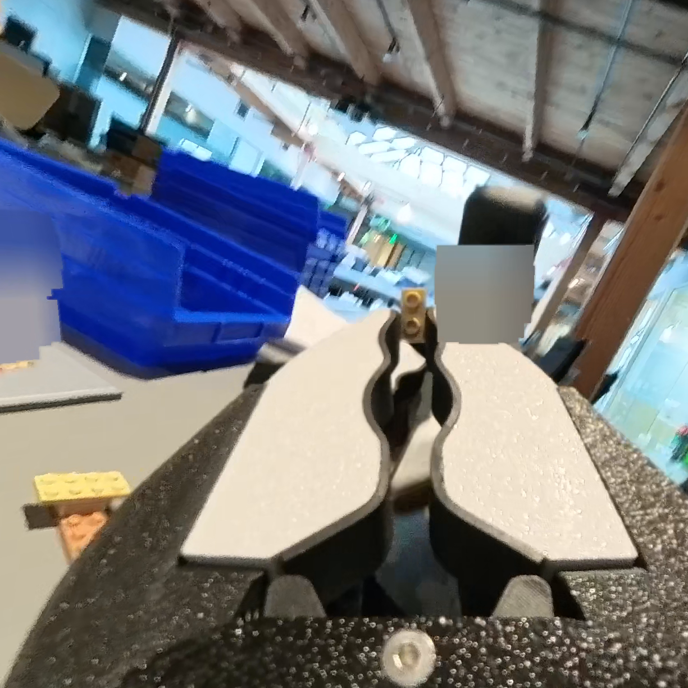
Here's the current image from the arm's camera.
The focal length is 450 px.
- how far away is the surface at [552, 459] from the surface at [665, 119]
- 188.0 inches
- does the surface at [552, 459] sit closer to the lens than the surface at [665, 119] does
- yes
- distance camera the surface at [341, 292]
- 190.3 inches
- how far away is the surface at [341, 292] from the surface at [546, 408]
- 188.2 inches
